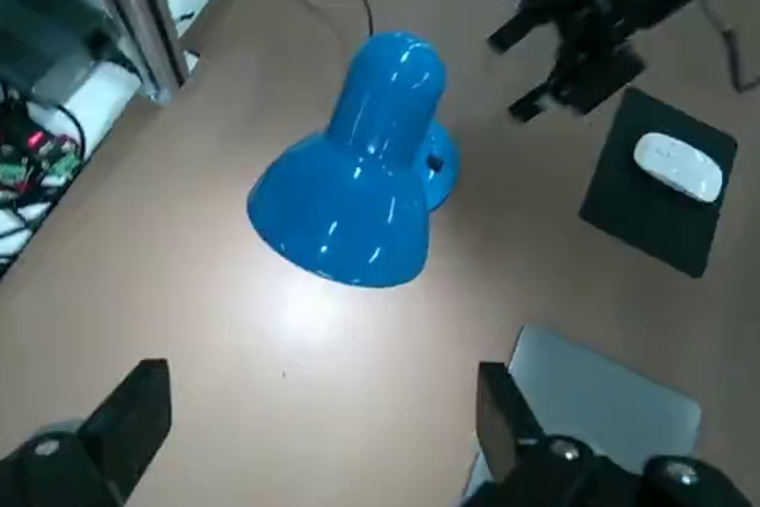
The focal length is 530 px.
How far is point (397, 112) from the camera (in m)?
0.276
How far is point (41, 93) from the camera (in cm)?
55.6
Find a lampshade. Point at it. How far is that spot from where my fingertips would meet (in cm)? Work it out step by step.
Where the fingertips would meet: pixel (326, 370), depth ≈ 15.6 cm
Lampshade: pixel (362, 185), depth ≈ 28.2 cm
Ahead = object depth - fingertip depth = 28.2 - 15.6 = 12.6 cm
Right of the fingertips ≈ 1.2 cm
Down from the fingertips ≈ -5.8 cm
Straight-line distance = √(ahead² + right² + down²) = √(12.6² + 1.2² + (-5.8)²) = 13.9 cm
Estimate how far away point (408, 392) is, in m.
0.539
